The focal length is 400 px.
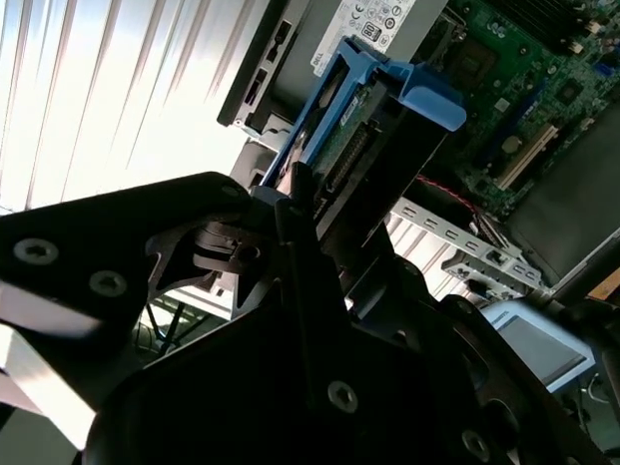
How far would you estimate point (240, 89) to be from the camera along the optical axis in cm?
27.3

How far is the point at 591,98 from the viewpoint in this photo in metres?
0.421

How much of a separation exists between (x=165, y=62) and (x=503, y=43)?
352 millimetres

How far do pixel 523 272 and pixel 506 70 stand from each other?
0.212 m

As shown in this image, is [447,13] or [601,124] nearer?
[447,13]

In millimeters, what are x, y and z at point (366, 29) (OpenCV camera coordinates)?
(38, -137, 264)

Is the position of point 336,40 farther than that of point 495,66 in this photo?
No

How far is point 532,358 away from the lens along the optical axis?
61.8 centimetres

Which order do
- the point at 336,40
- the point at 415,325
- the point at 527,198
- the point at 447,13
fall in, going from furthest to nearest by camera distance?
the point at 527,198 → the point at 447,13 → the point at 336,40 → the point at 415,325

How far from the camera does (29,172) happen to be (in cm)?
48.9

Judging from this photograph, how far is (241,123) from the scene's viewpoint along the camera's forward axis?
0.943 feet

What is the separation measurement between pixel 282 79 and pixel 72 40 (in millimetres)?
284

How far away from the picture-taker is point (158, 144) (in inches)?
18.52

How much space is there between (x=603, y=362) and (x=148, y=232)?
67.6 centimetres

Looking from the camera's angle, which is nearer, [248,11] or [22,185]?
[248,11]

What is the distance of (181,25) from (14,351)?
0.418 m

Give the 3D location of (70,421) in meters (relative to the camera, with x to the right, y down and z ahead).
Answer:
(-0.040, 0.031, 0.065)

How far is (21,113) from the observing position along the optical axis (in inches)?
17.80

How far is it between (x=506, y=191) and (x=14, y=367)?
1.656 feet

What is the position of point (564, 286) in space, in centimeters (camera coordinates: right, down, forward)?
(24.6, 5.3, 38.0)

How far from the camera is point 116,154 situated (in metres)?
0.477

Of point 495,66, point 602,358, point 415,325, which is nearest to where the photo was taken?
point 415,325

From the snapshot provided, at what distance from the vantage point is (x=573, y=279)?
0.380 m
